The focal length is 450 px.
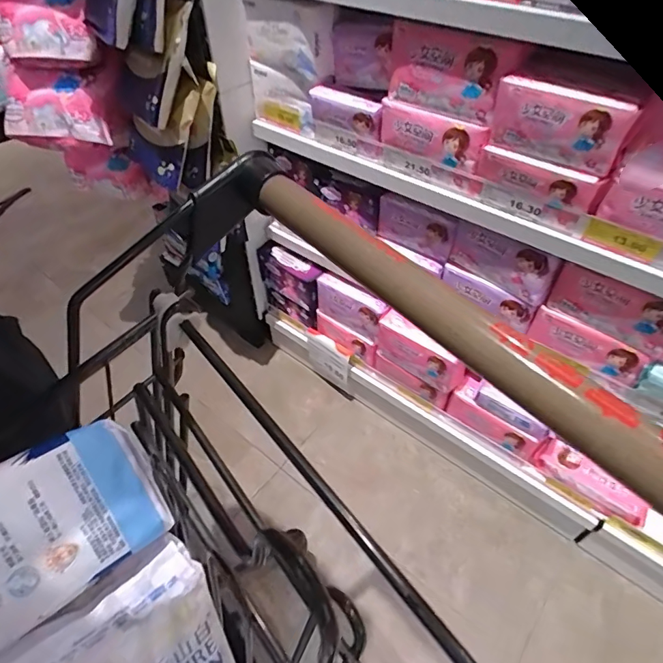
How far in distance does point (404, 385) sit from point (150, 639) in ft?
2.943

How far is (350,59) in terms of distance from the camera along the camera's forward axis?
2.560 ft

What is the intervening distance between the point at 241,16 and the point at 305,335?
728 mm

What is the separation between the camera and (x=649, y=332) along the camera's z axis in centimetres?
65.8

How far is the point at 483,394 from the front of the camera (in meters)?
0.911

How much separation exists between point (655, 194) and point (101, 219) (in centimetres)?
179.4

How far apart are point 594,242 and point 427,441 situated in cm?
66.8

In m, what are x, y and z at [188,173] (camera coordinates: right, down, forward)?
(-0.275, -0.304, 0.865)

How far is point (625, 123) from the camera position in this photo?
50.5 cm

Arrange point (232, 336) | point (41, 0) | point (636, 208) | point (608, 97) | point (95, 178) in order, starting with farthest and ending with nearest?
1. point (232, 336)
2. point (95, 178)
3. point (41, 0)
4. point (636, 208)
5. point (608, 97)

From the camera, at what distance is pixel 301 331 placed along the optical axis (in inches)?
49.25

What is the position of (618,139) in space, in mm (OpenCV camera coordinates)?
(334, -223, 523)

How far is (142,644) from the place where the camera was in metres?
0.209

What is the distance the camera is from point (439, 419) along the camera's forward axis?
1.054 metres

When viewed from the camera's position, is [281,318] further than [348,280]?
Yes

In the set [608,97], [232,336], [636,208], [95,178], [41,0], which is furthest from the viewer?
[232,336]

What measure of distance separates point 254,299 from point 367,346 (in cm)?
40.6

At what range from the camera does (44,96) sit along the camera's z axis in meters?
0.867

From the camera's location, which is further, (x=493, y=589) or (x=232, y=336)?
(x=232, y=336)

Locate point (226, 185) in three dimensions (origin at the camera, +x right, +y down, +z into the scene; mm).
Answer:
(-70, -97, 299)

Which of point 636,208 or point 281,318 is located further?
point 281,318

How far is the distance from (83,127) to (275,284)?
21.47 inches

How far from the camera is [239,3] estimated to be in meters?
0.792
